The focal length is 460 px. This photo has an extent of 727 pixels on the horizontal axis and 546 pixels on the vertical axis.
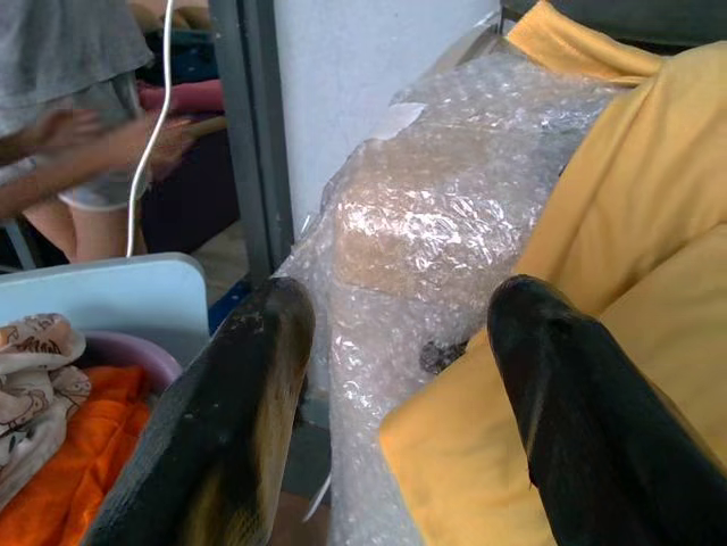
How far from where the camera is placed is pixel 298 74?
761mm

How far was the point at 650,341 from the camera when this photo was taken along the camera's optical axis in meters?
0.163

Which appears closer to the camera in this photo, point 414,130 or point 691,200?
point 691,200

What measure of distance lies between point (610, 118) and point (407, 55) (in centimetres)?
57.7

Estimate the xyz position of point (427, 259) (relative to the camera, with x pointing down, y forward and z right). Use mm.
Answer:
(-5, 210, 28)

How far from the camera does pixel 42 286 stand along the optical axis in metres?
0.495

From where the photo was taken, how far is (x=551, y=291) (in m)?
0.096

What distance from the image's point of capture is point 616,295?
17.4 cm

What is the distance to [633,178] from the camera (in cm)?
17.6

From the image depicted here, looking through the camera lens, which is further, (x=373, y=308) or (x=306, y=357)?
(x=373, y=308)

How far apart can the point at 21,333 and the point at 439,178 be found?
411mm

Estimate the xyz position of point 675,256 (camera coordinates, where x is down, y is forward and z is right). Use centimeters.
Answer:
(-0.5, 16.3, 11.1)

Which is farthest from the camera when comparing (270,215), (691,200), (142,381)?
(270,215)

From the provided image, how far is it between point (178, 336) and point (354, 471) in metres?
0.361

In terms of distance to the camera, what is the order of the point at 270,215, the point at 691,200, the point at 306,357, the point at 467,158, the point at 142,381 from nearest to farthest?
the point at 306,357, the point at 691,200, the point at 467,158, the point at 142,381, the point at 270,215

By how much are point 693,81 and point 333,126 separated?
65.7 cm

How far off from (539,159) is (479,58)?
0.105 m

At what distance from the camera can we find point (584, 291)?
18.0 cm

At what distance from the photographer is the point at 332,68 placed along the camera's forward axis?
2.431ft

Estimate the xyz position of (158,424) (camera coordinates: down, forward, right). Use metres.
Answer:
(0.021, 0.061, -0.028)

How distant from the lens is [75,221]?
97.4 centimetres

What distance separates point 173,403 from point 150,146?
0.565 metres

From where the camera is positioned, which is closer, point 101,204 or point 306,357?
point 306,357
